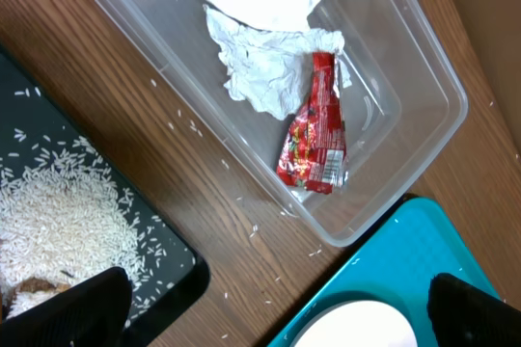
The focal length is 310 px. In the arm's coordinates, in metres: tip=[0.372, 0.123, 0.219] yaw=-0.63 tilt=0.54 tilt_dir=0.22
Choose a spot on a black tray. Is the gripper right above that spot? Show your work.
Black tray: at (6, 111)
Going straight down, the gripper lands at: (194, 195)
Gap right in the picture ≈ -0.145 m
Gap up in the picture ≈ 0.071 m
Picture right, in the arm's axes = (cos(yaw), sin(yaw)) = (cos(-0.63), sin(-0.63)) = (0.808, -0.589)
Picture up, in the arm's axes = (-sin(yaw), cos(yaw)) = (0.589, 0.808)
Move = gap right × picture right + gap up × picture up = -0.145 × (0.808, -0.589) + 0.071 × (0.589, 0.808) = (-0.075, 0.143) m
Target = tip + move = (0.372, 0.123) + (-0.075, 0.143) = (0.297, 0.266) m
Distance to move = √((-0.075)² + 0.143²) = 0.161 m
Lined up (within 0.02 m)? 0.161 ≥ 0.02, so no
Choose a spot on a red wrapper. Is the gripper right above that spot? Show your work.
Red wrapper: at (313, 157)
Going straight down, the gripper lands at: (194, 195)
Gap right in the picture ≈ 0.112 m
Gap up in the picture ≈ 0.038 m
Picture right, in the arm's axes = (cos(yaw), sin(yaw)) = (cos(-0.63), sin(-0.63)) = (0.808, -0.589)
Picture up, in the arm's axes = (-sin(yaw), cos(yaw)) = (0.589, 0.808)
Move = gap right × picture right + gap up × picture up = 0.112 × (0.808, -0.589) + 0.038 × (0.589, 0.808) = (0.113, -0.035) m
Target = tip + move = (0.372, 0.123) + (0.113, -0.035) = (0.485, 0.088) m
Distance to move = √(0.113² + (-0.035)²) = 0.118 m
Lined up (within 0.02 m)? 0.118 ≥ 0.02, so no
